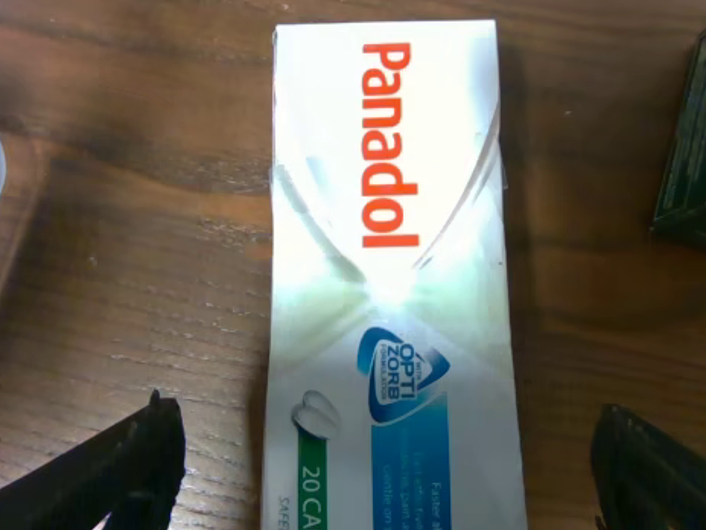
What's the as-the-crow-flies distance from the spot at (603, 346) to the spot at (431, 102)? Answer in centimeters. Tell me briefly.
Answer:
The distance separating the spot at (603, 346) and the spot at (431, 102) is roughly 7cm.
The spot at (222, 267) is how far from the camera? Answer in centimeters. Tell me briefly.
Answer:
From the viewpoint of this photo, the spot at (222, 267) is 13cm away.
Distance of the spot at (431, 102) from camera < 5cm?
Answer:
No
